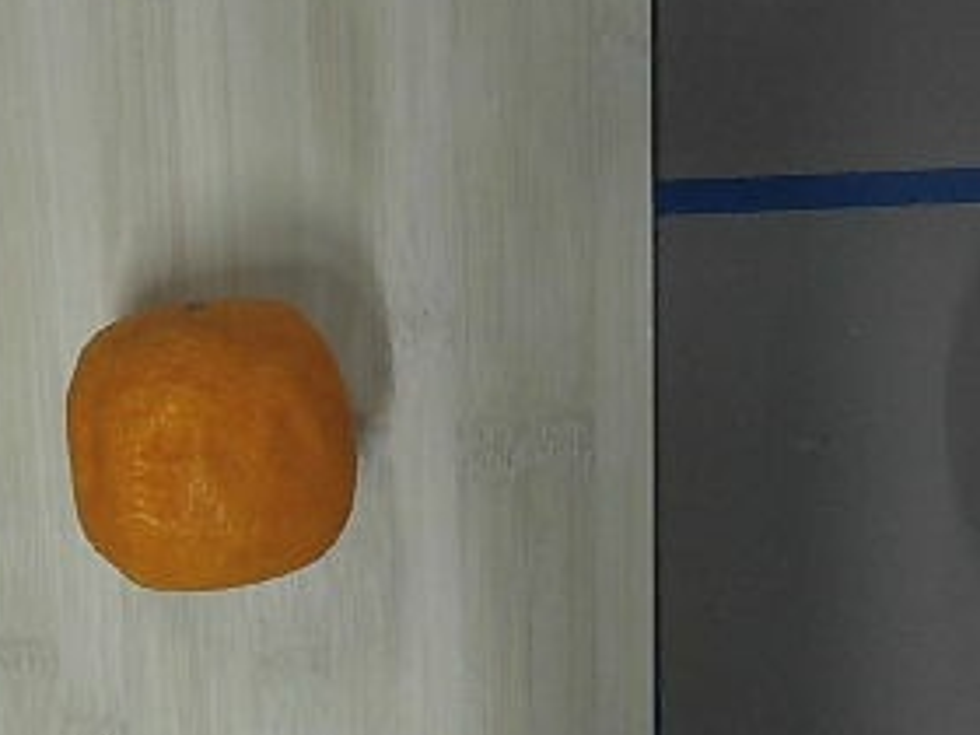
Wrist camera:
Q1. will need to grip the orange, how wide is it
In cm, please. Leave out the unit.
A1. 6.9

